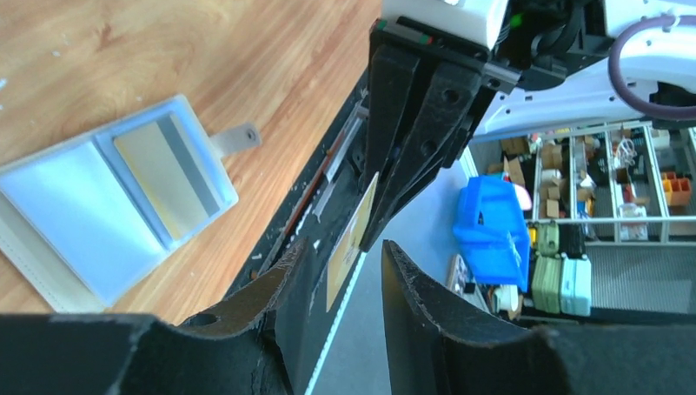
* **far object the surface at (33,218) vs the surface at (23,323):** The surface at (33,218)
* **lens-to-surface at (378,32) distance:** 18.7 cm
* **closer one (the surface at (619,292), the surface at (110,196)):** The surface at (110,196)
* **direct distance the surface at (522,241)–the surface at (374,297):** 55.1 cm
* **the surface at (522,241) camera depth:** 91.6 cm
